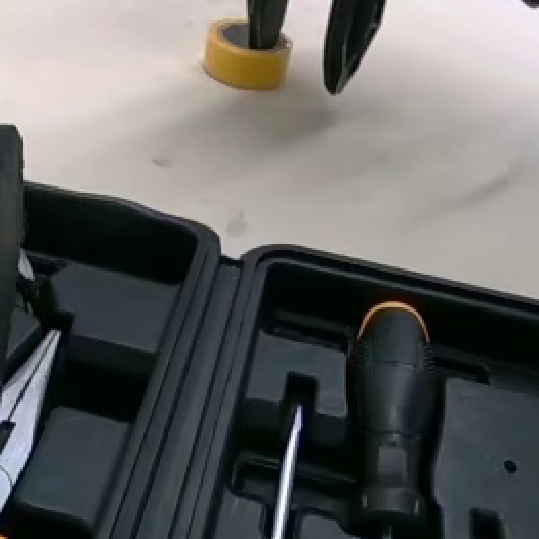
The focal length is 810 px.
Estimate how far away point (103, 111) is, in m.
0.419
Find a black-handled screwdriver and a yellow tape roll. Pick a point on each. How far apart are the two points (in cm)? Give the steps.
Black-handled screwdriver: pixel (390, 365), depth ~ 23.6 cm
Yellow tape roll: pixel (230, 62), depth ~ 45.8 cm
Gap across the image ~ 14.7 cm
Depth gap = 45.8 - 23.6 = 22.2 cm
Total distance = sqrt(gap across the image**2 + depth gap**2) = sqrt(14.7**2 + 22.2**2) = 26.6 cm
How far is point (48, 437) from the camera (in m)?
0.202
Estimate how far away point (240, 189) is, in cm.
37.3
